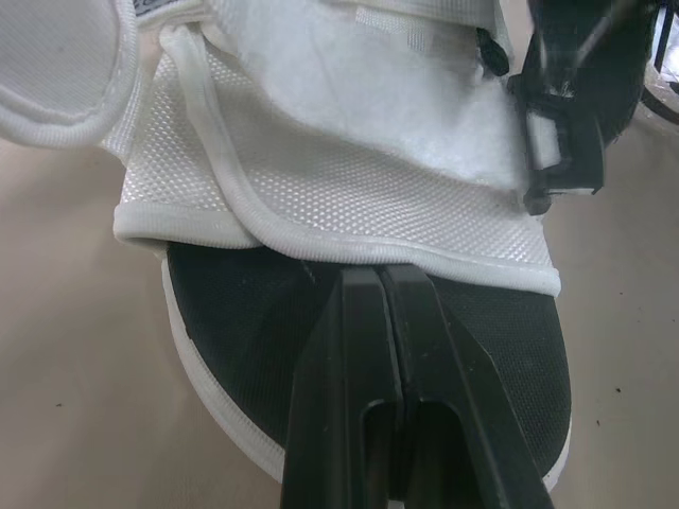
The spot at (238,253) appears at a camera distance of 9.0 centimetres.
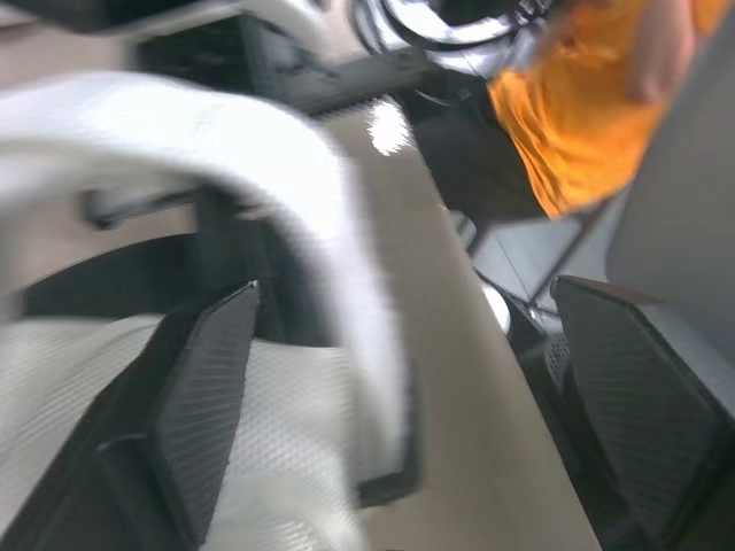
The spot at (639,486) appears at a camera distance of 7.0 centimetres.
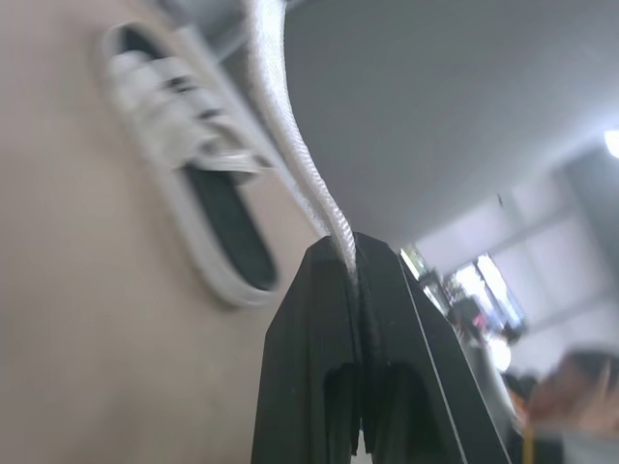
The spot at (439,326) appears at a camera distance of 6.4 centimetres.
